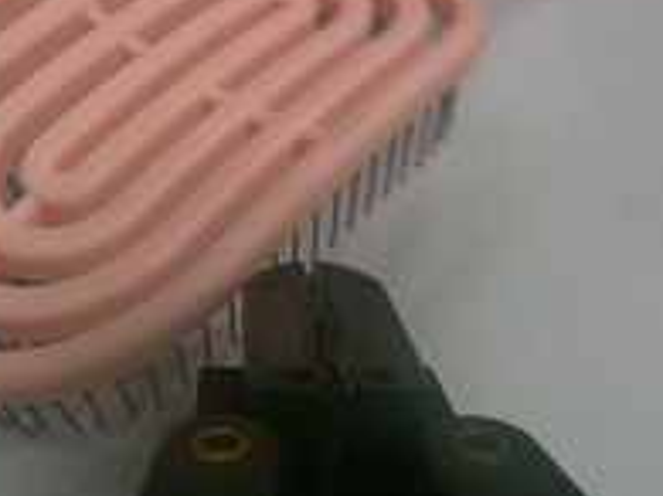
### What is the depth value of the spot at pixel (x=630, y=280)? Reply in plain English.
Maybe 0.146 meters.

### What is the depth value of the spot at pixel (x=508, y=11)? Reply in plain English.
Maybe 0.184 meters.

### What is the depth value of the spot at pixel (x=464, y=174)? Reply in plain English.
Maybe 0.155 meters.

